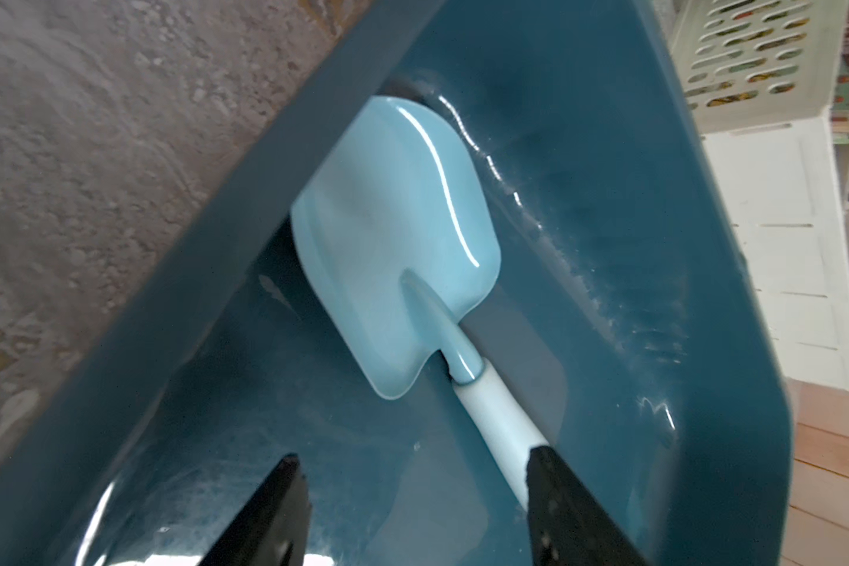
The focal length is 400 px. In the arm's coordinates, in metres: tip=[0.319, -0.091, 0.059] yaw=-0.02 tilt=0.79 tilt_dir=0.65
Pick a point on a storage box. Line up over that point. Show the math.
Storage box: pixel (626, 154)
Going straight down, the gripper lands at: (331, 400)
Offset right in the image: about 0.088 m
Offset up in the image: about 0.079 m
Image right, in the arm's axes = (cos(yaw), sin(yaw)) = (cos(-0.02), sin(-0.02)) = (1.000, -0.020)
Image up, in the arm's axes = (-sin(yaw), cos(yaw)) = (0.020, 1.000)
Move = offset right * image right + offset up * image up = 0.088 * (1.000, -0.020) + 0.079 * (0.020, 1.000) = (0.090, 0.077) m
Target = tip + move = (0.319, -0.091) + (0.090, 0.077) = (0.409, -0.014) m
Length of the move = sqrt(0.090^2 + 0.077^2) = 0.118 m
Already lined up (within 0.02 m)? 0.118 >= 0.02, so no
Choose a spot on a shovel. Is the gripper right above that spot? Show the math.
Shovel: pixel (396, 244)
Going straight down, the gripper lands at: (331, 400)
Offset right in the image: about 0.022 m
Offset up in the image: about 0.048 m
Image right, in the arm's axes = (cos(yaw), sin(yaw)) = (cos(-0.02), sin(-0.02)) = (1.000, -0.020)
Image up, in the arm's axes = (-sin(yaw), cos(yaw)) = (0.020, 1.000)
Move = offset right * image right + offset up * image up = 0.022 * (1.000, -0.020) + 0.048 * (0.020, 1.000) = (0.023, 0.048) m
Target = tip + move = (0.319, -0.091) + (0.023, 0.048) = (0.342, -0.043) m
Length of the move = sqrt(0.023^2 + 0.048^2) = 0.053 m
Lined up (within 0.02 m)? 0.053 >= 0.02, so no
